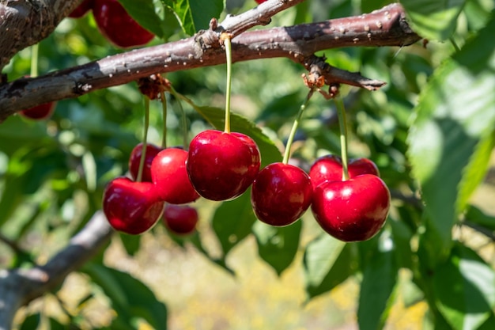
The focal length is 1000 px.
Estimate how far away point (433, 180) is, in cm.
23.3
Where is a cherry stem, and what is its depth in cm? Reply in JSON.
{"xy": [228, 83], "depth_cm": 32.4}
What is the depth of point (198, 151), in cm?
32.4
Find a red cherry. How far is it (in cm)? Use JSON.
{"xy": [352, 207], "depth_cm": 33.3}
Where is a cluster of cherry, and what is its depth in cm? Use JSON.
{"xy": [236, 175], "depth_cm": 32.2}
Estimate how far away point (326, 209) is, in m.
0.338
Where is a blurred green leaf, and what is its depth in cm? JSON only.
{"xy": [244, 129], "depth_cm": 36.6}
